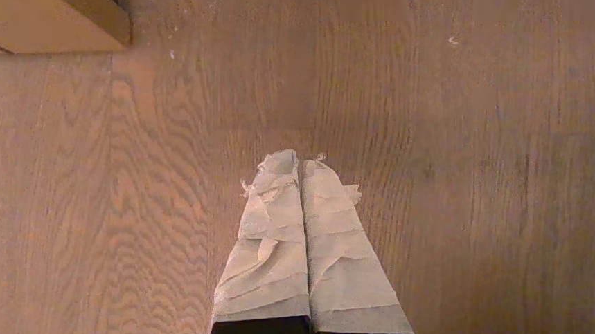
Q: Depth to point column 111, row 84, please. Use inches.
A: around 23.4 inches
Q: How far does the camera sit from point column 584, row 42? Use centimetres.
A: around 61.0 centimetres
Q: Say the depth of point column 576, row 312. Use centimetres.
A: around 60.4 centimetres
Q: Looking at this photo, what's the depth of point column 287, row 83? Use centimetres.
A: around 60.0 centimetres
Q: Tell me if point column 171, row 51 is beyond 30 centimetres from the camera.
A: yep
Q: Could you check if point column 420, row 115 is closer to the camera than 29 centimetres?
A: nope
